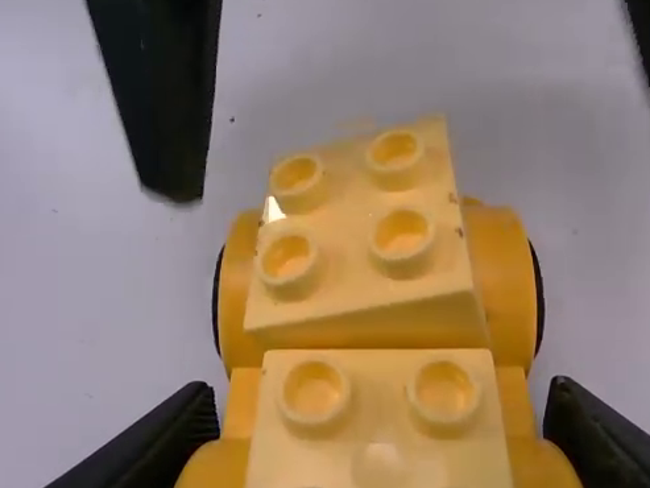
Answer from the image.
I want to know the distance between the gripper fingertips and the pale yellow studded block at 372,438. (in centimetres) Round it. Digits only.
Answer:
3
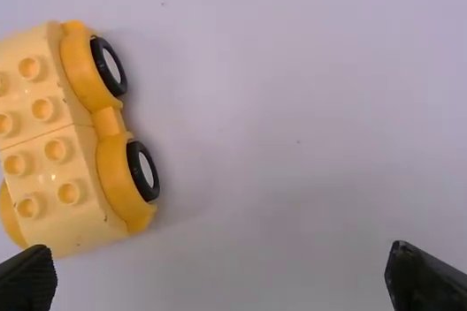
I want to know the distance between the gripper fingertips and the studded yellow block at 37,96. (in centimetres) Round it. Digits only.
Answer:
9
